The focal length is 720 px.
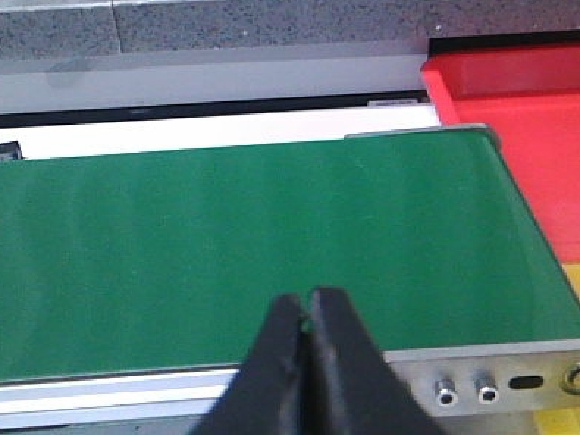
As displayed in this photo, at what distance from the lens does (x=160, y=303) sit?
27.6 cm

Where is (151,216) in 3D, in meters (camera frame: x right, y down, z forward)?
(-0.061, -0.001, 0.321)

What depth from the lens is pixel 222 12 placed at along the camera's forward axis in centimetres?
49.5

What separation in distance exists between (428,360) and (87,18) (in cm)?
36.6

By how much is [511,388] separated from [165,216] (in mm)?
159

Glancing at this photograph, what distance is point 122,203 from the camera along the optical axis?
0.331 m

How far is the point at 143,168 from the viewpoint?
0.355 meters

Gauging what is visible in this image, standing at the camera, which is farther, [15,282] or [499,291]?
[15,282]

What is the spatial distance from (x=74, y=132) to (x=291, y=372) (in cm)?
49.0

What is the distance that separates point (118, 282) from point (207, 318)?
43 millimetres

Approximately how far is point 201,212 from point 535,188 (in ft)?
0.734

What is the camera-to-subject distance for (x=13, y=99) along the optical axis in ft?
1.812

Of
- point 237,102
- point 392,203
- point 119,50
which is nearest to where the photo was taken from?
point 392,203

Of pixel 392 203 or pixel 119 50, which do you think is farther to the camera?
pixel 119 50

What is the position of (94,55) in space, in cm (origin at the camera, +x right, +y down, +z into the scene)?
(-14.0, -11.7, 51.5)

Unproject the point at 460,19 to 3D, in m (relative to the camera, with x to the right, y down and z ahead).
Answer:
(0.119, -0.138, 0.495)

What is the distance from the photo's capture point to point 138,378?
24.8 centimetres

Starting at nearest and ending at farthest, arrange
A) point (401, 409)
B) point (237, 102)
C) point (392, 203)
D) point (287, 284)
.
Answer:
point (401, 409) → point (287, 284) → point (392, 203) → point (237, 102)

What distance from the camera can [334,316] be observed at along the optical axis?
104 millimetres

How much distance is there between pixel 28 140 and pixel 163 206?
25.9 centimetres

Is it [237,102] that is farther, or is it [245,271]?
[237,102]

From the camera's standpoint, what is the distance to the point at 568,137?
1.593 feet

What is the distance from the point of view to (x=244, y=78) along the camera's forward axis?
54.2cm
